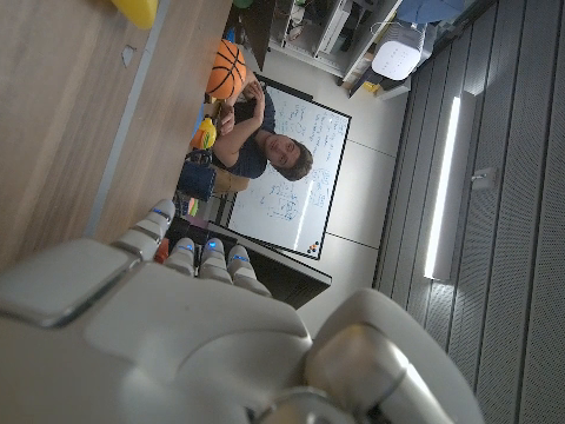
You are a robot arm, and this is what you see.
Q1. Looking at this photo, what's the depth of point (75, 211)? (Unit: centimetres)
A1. 20.3 cm.

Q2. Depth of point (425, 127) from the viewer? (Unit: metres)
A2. 2.311 m.

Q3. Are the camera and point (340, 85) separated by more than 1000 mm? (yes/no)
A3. Yes.

